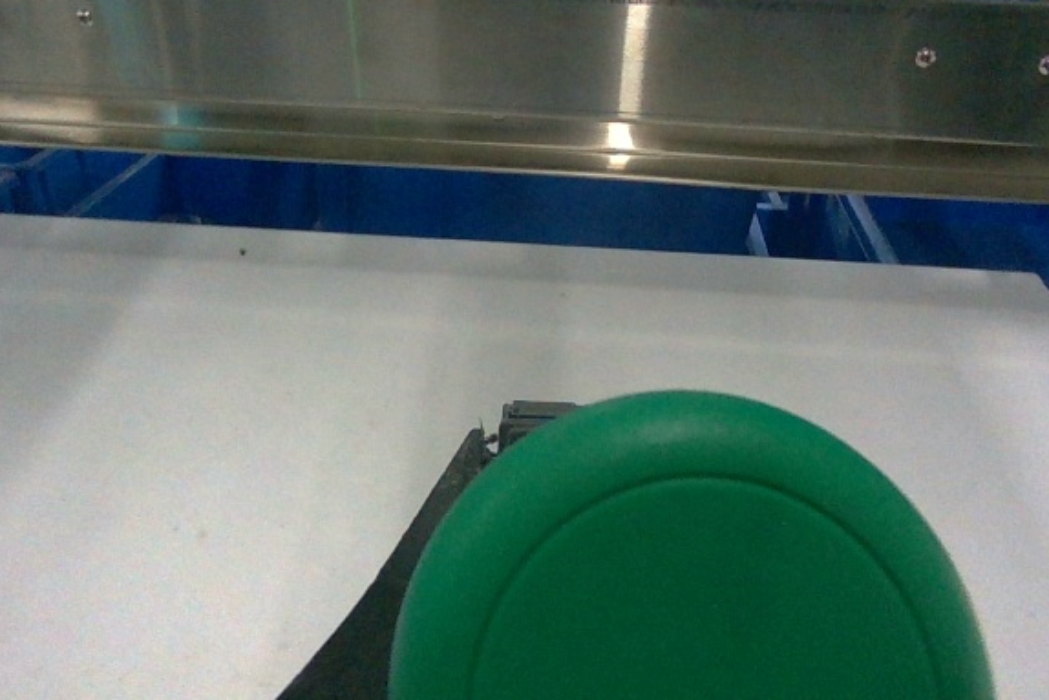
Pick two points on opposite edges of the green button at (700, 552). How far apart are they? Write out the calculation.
True size ≈ 4.9 cm
Endpoints: (421, 552), (947, 552)
Size in pixels = 947 - 421 = 526 px
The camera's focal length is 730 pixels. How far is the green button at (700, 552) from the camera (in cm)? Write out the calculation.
Depth = focal length · true size / size in pixels = 730 · 4.9 / 526 = 6.8 cm
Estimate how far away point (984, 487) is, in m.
0.35
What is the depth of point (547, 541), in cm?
6.4
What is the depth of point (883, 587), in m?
0.06
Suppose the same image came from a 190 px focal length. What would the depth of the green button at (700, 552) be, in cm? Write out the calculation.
Depth = focal length · true size / size in pixels = 190 · 4.9 / 526 = 1.8 cm
